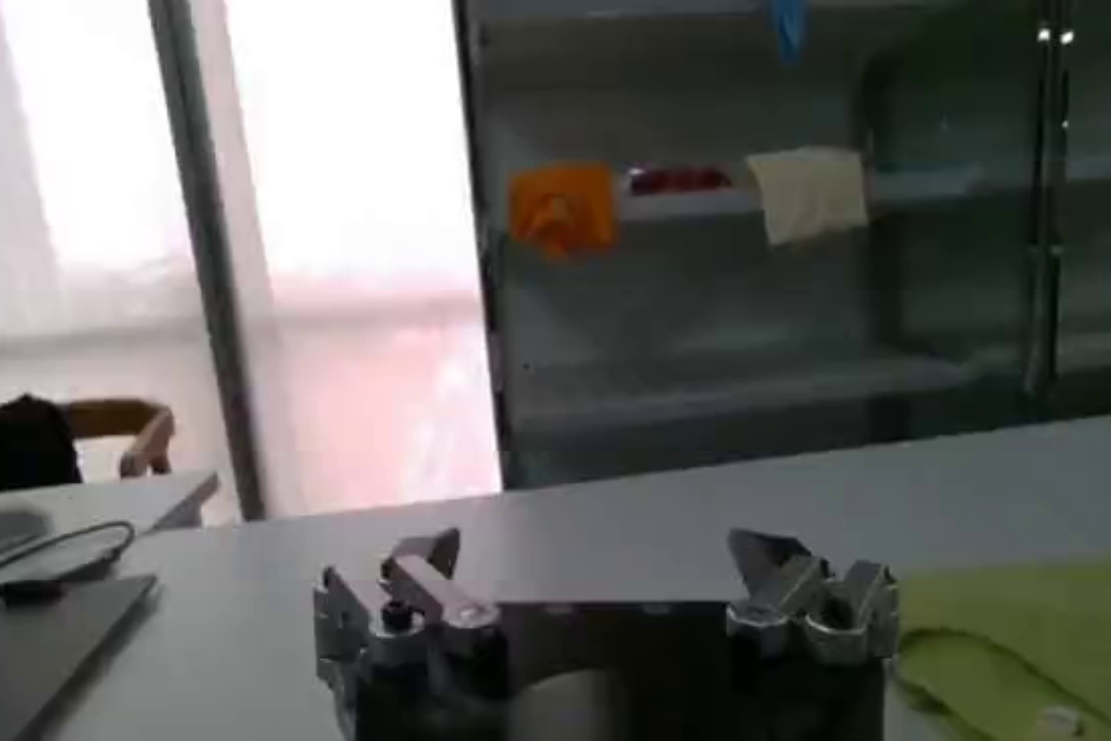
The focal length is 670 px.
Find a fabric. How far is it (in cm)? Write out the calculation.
Position in the image: (810, 178)
Edges: (762, 201), (864, 178)
Span in the image = sqrt((864 - 762)^2 + (201 - 178)^2) = 105 px
True span ≈ 19.4 cm
Distance from the camera = focal length * true span / span in the image = 670 * 19.4 / 105 = 123.8 cm
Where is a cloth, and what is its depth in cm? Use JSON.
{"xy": [1047, 649], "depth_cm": 33.4}
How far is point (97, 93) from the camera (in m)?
1.58
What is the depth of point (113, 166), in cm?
161.5
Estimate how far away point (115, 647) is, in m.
0.43
